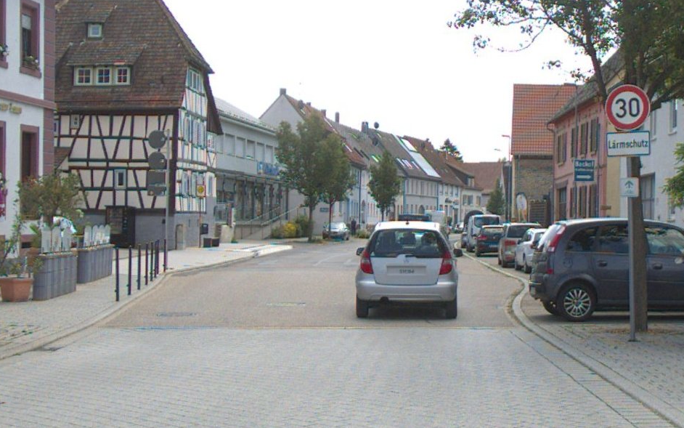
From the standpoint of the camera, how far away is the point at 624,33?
52.6 feet

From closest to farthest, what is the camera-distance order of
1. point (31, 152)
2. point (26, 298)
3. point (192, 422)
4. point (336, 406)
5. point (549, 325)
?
1. point (192, 422)
2. point (336, 406)
3. point (549, 325)
4. point (26, 298)
5. point (31, 152)

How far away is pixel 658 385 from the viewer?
1107cm

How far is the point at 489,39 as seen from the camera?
1732 cm

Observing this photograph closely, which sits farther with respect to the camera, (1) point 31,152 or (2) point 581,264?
(1) point 31,152

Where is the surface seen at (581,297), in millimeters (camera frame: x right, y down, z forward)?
(3914, 1301, 19015)

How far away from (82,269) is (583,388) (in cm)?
2016

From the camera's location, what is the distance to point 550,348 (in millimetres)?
14994

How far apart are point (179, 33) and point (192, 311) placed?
40.1 m

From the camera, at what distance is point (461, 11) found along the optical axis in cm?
1762

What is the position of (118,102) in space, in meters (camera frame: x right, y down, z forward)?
(-10.77, -5.16, 57.20)

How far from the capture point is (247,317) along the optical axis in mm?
19973

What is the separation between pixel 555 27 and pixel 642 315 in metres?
5.49

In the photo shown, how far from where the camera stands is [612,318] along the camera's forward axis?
1928 cm

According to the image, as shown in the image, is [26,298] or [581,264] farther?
[26,298]

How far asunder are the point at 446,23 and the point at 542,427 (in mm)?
9127

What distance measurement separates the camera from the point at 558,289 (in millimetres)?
18889

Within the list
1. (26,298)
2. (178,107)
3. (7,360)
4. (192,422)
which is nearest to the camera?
(192,422)

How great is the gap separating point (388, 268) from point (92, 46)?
43305mm

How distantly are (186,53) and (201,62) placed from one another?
2449mm

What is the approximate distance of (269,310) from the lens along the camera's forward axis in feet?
71.2

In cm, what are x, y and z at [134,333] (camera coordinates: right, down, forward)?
(-310, 172, 1774)

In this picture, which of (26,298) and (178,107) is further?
(178,107)
